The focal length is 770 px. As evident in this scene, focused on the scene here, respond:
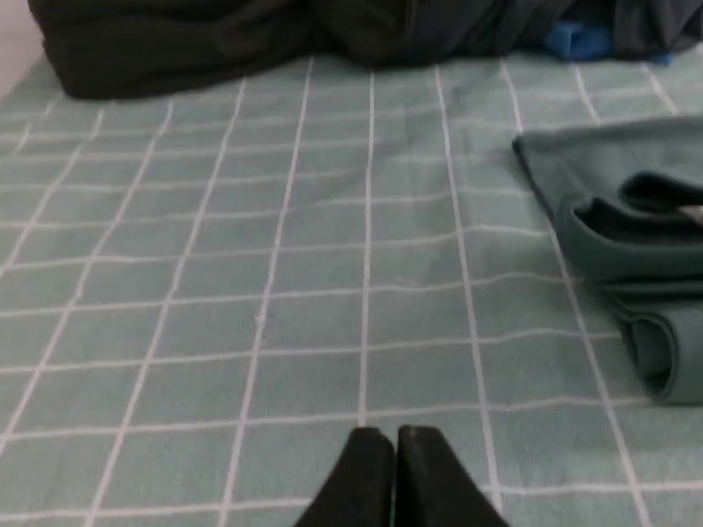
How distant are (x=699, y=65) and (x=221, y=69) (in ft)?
1.111

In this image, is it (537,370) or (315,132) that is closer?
(537,370)

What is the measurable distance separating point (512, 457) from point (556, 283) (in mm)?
105

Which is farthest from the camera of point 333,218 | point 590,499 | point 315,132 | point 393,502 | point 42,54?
point 42,54

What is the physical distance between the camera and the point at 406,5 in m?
0.549

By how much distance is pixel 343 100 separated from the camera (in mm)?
540

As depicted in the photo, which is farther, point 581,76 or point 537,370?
point 581,76

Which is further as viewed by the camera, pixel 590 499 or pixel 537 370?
pixel 537 370

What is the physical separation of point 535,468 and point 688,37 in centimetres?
40.8

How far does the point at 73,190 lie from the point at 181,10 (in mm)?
175

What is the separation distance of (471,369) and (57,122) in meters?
0.383

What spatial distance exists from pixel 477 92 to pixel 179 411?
1.054 feet

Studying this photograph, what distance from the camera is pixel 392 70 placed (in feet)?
1.897

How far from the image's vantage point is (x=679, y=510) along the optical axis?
24.6cm

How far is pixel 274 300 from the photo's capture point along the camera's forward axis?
1.188ft

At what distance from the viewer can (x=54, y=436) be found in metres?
0.305

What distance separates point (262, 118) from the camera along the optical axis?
53.0 centimetres

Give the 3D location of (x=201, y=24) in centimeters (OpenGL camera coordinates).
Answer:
(-10.7, 17.1, -56.5)

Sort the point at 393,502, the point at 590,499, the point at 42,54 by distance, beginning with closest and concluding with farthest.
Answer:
the point at 393,502 < the point at 590,499 < the point at 42,54

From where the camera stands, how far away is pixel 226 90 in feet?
1.896

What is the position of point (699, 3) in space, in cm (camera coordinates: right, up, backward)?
(23.8, 17.7, -52.9)

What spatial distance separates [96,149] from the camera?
0.514m

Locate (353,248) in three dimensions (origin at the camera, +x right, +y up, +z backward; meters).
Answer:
(0.001, 0.008, -0.390)
